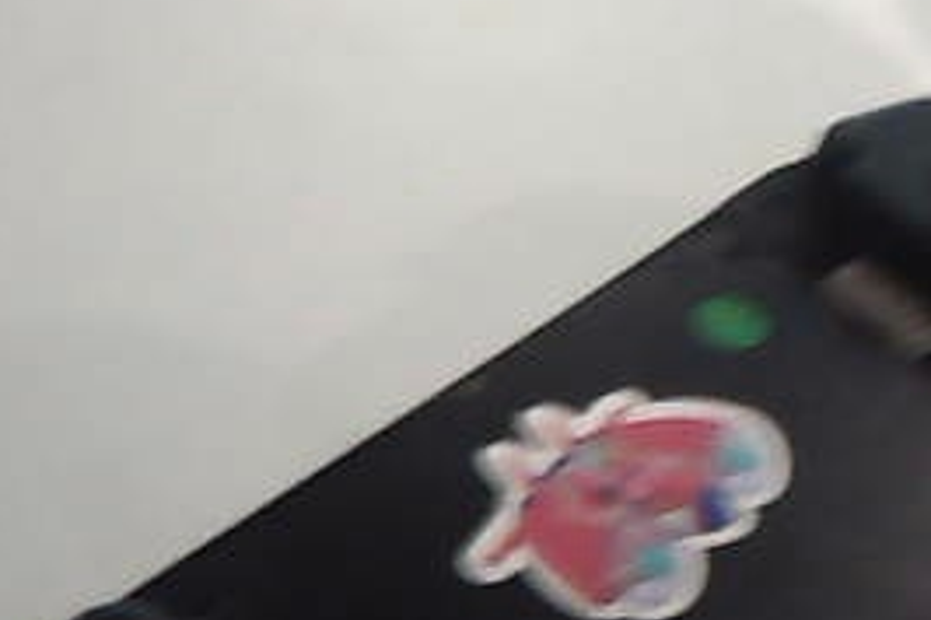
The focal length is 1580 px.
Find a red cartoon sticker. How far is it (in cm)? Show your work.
Position in the image: (621, 495)
Endpoints: (494, 488), (754, 524)
Size in the image = √((754 − 494)² + (524 − 488)²) = 262 px
True size ≈ 3.7 cm
Depth = focal length × true size / size in the image = 1580 × 3.7 / 262 = 22.3 cm
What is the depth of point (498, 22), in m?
0.310
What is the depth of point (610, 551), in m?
0.210
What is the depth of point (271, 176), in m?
0.269
